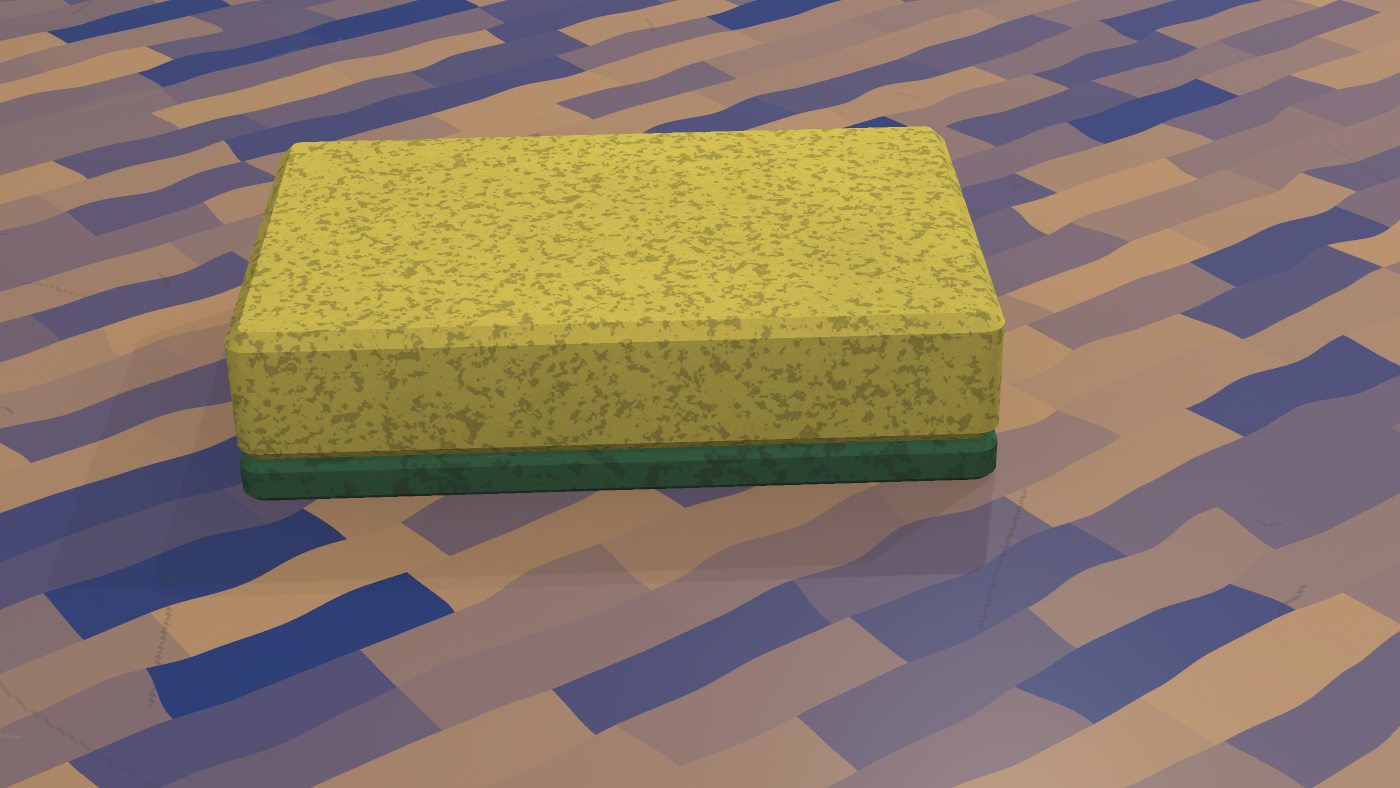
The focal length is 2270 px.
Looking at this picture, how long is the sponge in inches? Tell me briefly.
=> It measures roughly 4.0 inches.
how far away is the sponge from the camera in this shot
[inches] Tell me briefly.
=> Looks like 11.9 inches.
